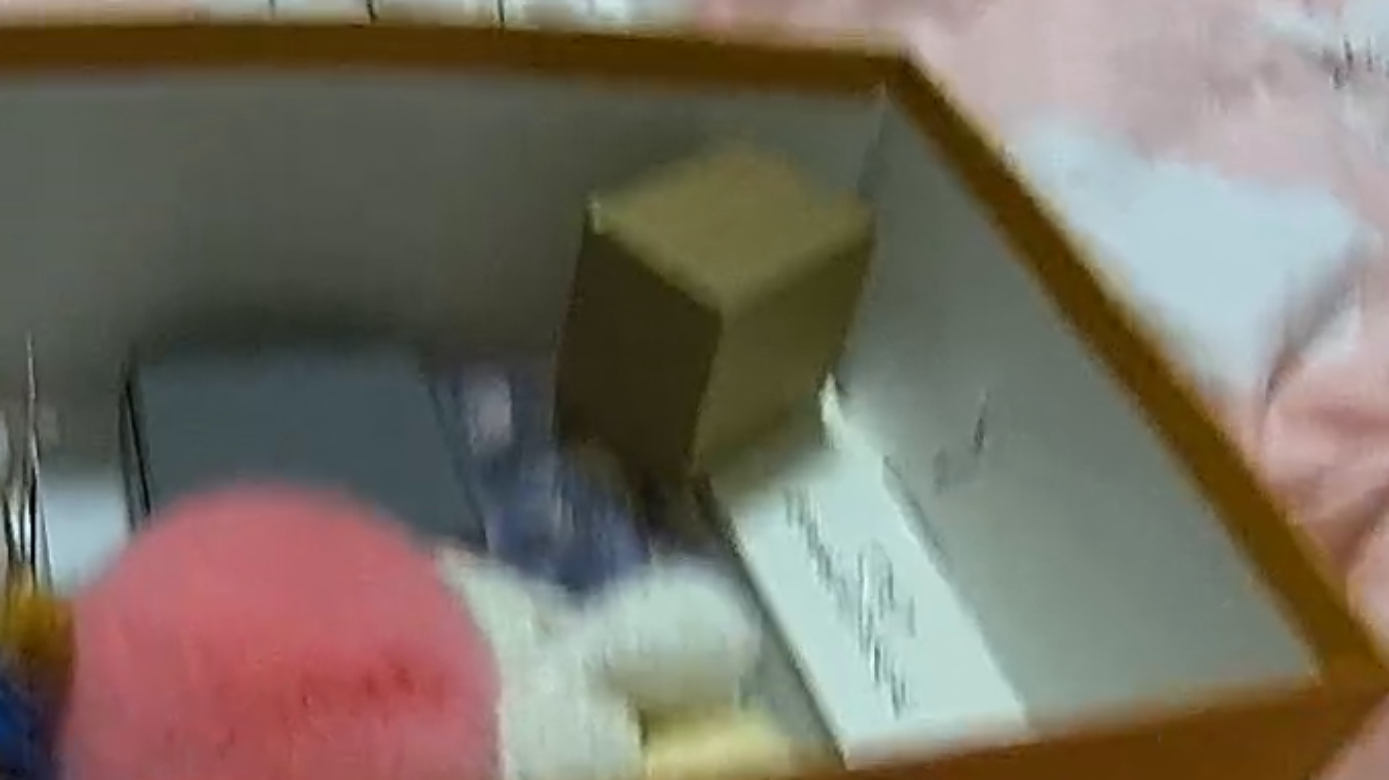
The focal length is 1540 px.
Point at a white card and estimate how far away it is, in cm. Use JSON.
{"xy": [889, 604], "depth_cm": 35.5}
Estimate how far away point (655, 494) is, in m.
0.371
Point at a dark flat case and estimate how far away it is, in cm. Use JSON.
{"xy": [293, 429], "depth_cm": 35.1}
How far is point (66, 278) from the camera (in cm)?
35.4
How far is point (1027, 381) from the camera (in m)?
0.340
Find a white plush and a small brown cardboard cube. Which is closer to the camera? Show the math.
White plush: at (612, 665), depth ≈ 26.4 cm
Small brown cardboard cube: at (725, 305), depth ≈ 32.4 cm
Comparison: 26.4 < 32.4
Answer: white plush
